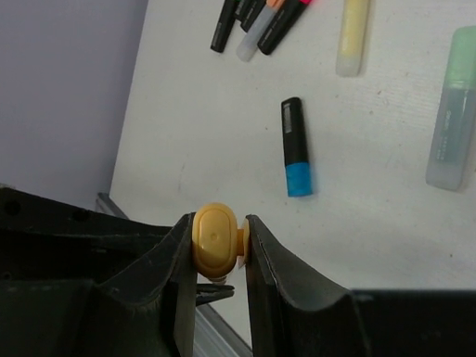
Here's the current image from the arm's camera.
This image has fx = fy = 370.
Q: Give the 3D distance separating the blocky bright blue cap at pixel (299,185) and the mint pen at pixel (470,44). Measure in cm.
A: 18.4 centimetres
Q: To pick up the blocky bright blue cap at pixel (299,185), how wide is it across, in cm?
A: 2.3 centimetres
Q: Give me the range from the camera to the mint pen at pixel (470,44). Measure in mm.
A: 253 millimetres
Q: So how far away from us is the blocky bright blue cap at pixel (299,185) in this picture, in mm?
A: 367 millimetres
